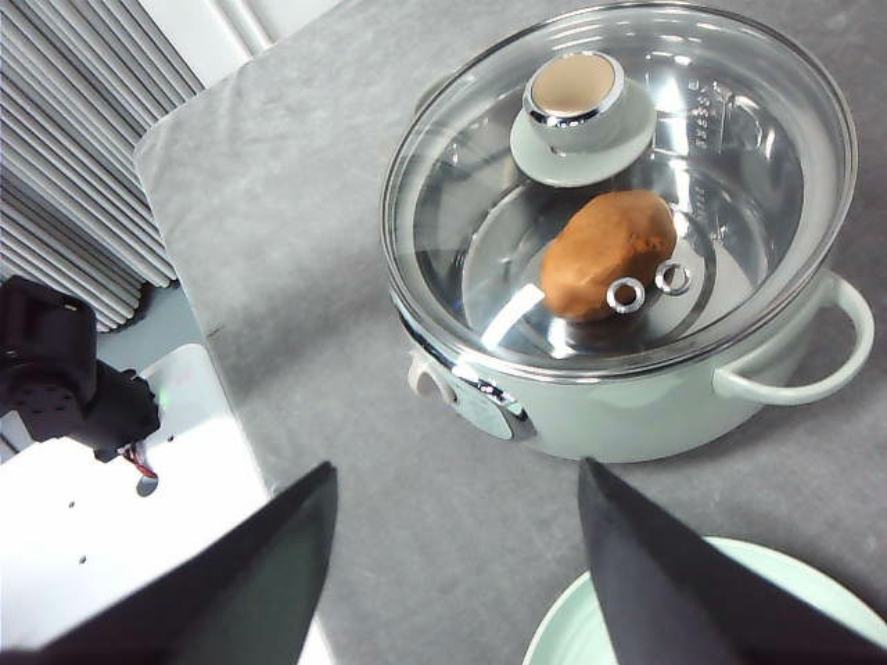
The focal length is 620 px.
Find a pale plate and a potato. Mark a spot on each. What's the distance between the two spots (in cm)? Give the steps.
Pale plate: pixel (571, 636), depth ≈ 34.7 cm
Potato: pixel (620, 236), depth ≈ 34.9 cm
Difference across the image ≈ 22.3 cm
Depth difference = 34.9 - 34.7 = 0.2 cm
Distance = sqrt(difference across the image^2 + depth difference^2) = sqrt(22.3^2 + 0.2^2) = 22.3 cm
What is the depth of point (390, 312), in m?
0.501
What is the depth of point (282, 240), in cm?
57.5
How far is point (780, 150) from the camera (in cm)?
33.2
